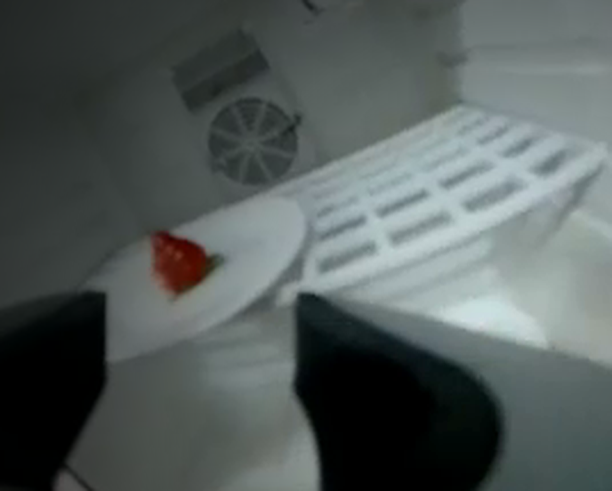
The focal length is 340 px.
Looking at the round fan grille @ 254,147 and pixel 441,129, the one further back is the round fan grille @ 254,147.
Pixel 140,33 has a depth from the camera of 22.2 cm.
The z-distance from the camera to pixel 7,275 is 19.8 cm.
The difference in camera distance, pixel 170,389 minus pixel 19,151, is 13.4 cm.
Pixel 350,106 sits 29.1 cm from the camera.
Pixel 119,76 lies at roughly 27.1 cm from the camera.
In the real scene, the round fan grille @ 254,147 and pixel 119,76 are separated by 15.5 cm, point to point.
